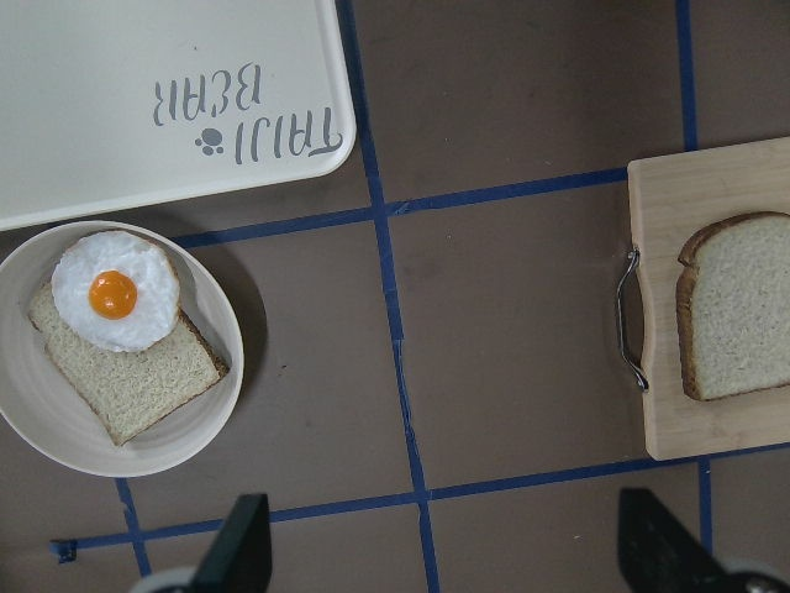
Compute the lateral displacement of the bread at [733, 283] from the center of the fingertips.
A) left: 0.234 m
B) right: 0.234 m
B

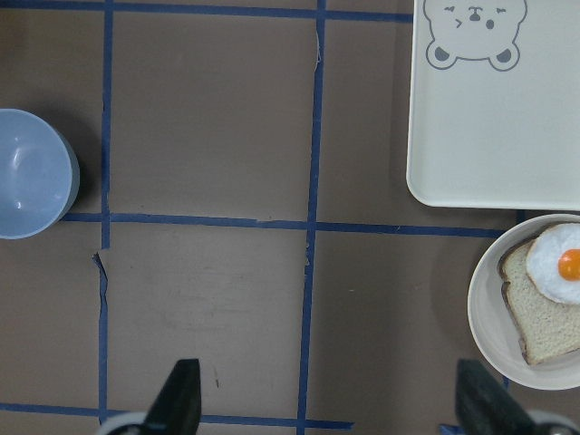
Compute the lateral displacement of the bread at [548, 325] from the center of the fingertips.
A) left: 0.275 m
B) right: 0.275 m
B

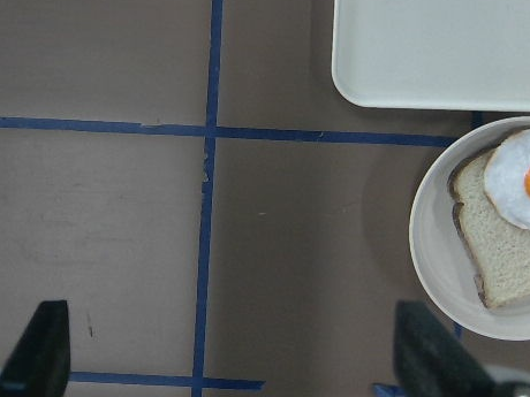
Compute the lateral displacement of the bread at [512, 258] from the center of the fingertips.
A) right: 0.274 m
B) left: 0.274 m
A

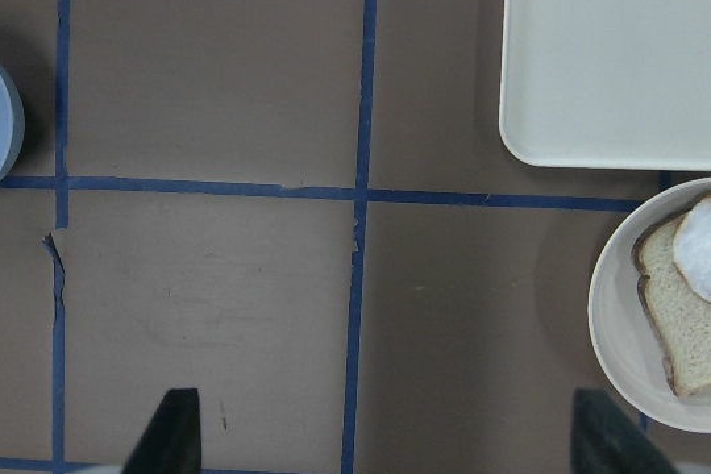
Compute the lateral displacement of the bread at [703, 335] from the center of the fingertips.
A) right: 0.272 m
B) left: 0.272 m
A

